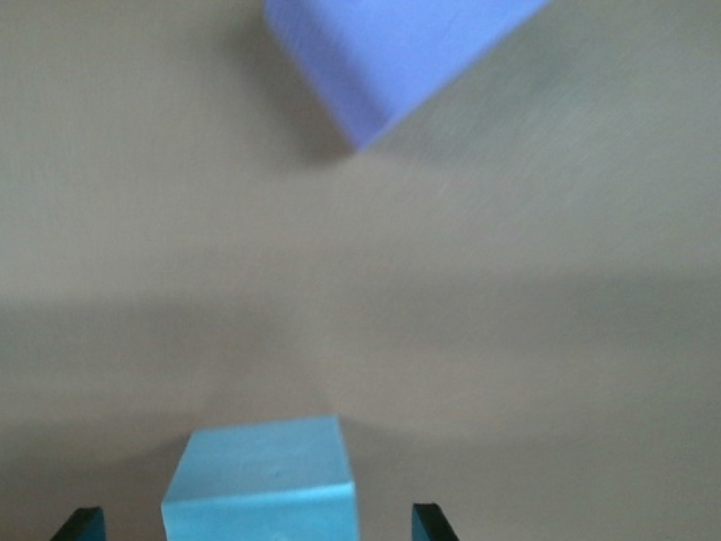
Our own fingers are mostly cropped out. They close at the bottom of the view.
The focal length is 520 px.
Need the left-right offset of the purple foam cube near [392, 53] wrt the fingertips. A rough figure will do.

right by 4 cm

